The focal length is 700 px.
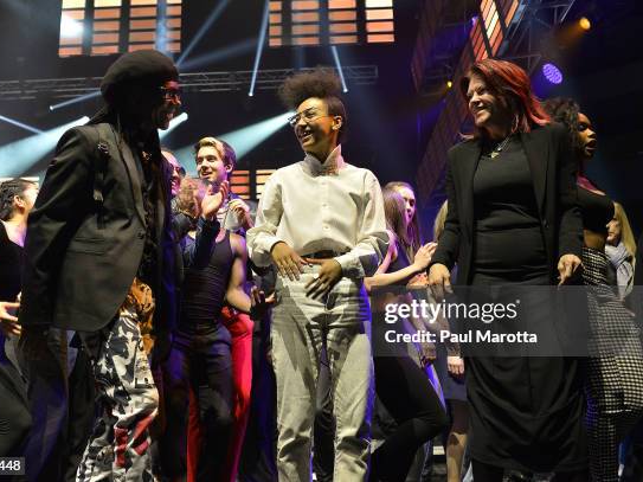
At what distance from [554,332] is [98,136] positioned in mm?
1732

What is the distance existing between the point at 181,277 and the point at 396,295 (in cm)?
138

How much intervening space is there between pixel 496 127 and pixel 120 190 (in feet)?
4.74

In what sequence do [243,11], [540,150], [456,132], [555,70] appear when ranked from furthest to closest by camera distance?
[243,11] → [456,132] → [555,70] → [540,150]

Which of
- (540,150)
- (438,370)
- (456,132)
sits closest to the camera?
(540,150)

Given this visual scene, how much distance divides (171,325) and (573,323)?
1.46 meters

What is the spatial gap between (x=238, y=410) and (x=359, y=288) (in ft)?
3.65

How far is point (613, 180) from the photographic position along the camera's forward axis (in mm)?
12869

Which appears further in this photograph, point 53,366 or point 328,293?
point 53,366

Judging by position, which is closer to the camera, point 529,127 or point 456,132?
point 529,127

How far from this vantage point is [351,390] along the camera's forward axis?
2773mm

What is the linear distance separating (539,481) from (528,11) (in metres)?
4.97

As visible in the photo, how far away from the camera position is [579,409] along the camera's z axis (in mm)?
2429

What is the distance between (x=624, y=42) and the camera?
11.5 m

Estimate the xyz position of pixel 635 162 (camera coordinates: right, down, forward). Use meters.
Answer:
(5.74, -1.43, 12.88)

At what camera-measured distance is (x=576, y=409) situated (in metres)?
2.42

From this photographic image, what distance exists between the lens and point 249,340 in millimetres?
3804

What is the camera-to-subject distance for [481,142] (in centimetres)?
278

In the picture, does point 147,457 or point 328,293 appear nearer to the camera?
point 147,457

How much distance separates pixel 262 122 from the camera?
1213 centimetres

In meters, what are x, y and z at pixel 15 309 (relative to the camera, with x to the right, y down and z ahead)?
(-1.46, 0.33, 3.28)

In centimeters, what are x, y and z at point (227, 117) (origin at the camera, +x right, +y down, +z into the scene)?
(-165, -217, 1221)

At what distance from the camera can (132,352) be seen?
2.23 m
